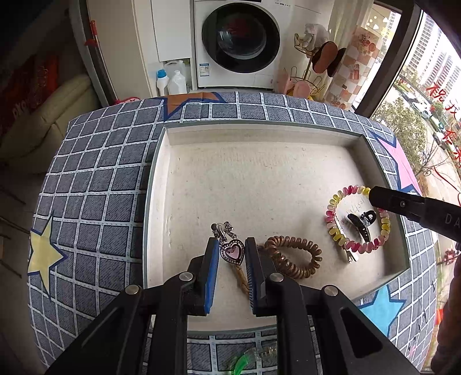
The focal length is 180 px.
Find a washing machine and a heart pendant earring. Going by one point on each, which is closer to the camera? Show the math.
Washing machine: pixel (228, 60), depth ≈ 90.2 cm
Heart pendant earring: pixel (232, 250), depth ≈ 12.2 cm
Compare the depths: 12.2 < 90.2
Answer: heart pendant earring
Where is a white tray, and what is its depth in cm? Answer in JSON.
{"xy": [268, 177], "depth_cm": 20.2}
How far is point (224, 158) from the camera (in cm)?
21.0
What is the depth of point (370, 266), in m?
0.158
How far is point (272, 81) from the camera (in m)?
1.118
